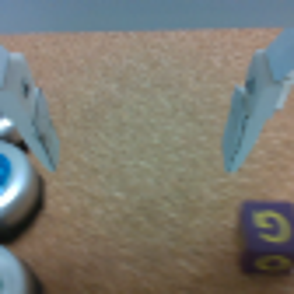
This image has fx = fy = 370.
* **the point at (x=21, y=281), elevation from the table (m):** 0.029
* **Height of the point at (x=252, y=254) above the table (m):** 0.028
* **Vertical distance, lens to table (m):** 0.252
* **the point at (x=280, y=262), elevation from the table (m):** 0.020
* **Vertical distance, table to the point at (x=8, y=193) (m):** 0.038
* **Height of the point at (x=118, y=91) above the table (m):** 0.000
